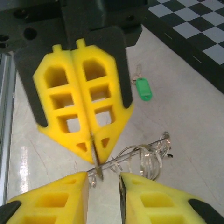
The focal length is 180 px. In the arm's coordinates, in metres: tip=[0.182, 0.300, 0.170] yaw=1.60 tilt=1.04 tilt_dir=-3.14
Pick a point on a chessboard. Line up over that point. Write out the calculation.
Chessboard: pixel (215, 42)
Spot straight below the gripper: (97, 211)
Error right in the picture ≈ 0.214 m
Error up in the picture ≈ 0.273 m
Picture right, in the arm's axes = (cos(yaw), sin(yaw)) = (cos(1.60), sin(1.60)) = (-0.029, 1.000)
Picture up, in the arm's axes = (-sin(yaw), cos(yaw)) = (-1.000, -0.029)
Move = error right * picture right + error up * picture up = 0.214 * (-0.029, 1.000) + 0.273 * (-1.000, -0.029) = (-0.279, 0.206) m
Goal = tip + move = (0.182, 0.300) + (-0.279, 0.206) = (-0.097, 0.506) m
Distance to move = sqrt((-0.279)^2 + 0.206^2) = 0.347 m
Lined up before the move (within 0.02 m)? 0.347 >= 0.02, so no
